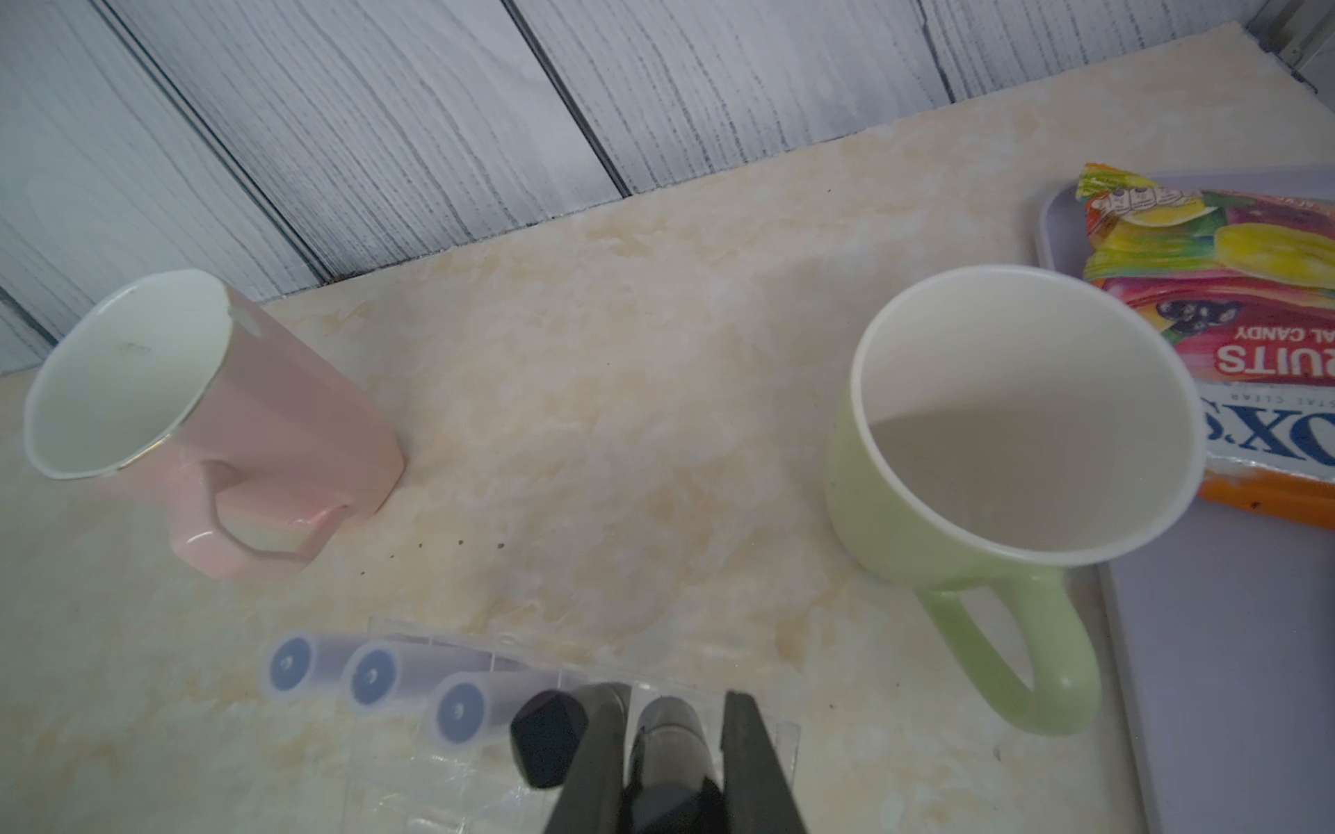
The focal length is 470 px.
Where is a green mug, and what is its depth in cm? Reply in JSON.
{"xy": [989, 354], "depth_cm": 15.6}
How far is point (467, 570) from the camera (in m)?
0.237
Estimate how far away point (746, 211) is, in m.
0.296
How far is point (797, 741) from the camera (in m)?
0.188
